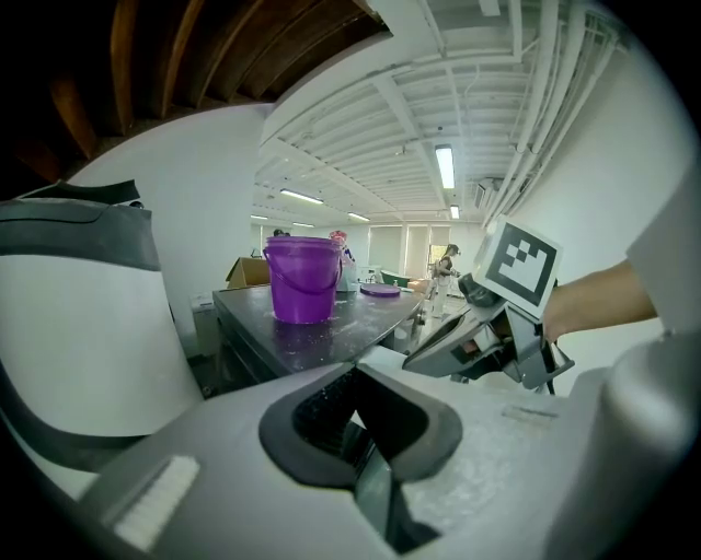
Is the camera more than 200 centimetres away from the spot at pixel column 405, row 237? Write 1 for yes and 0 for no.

1

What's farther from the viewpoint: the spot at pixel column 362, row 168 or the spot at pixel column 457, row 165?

The spot at pixel column 362, row 168

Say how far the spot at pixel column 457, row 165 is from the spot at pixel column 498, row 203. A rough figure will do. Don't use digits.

One hundred thirty-four centimetres

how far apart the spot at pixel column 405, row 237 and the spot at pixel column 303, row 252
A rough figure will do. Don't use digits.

Four hundred forty-six centimetres

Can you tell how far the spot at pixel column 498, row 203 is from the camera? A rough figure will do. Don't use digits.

Two hundred thirty-seven centimetres

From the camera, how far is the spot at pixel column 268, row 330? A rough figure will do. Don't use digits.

Twenty-six centimetres

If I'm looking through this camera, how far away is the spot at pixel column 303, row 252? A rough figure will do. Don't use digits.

Twenty-eight centimetres

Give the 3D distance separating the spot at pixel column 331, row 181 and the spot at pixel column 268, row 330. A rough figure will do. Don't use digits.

Three hundred seventy-three centimetres

